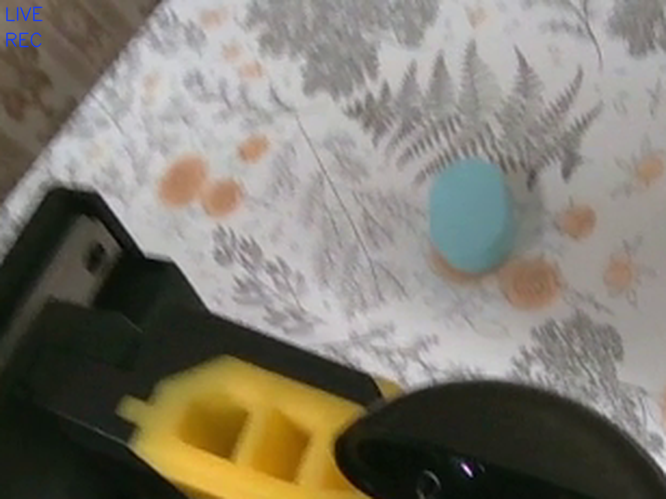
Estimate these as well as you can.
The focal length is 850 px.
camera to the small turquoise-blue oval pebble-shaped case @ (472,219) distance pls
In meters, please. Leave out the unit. 0.429
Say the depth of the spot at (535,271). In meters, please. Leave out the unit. 0.429
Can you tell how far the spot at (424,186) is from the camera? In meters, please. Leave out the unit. 0.484
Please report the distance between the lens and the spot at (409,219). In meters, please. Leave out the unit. 0.478
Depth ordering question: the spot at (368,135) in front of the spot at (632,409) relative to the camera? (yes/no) no
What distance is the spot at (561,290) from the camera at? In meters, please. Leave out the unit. 0.418
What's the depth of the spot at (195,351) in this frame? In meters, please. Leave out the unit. 0.144
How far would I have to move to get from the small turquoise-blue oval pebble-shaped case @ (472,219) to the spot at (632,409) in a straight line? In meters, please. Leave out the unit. 0.121
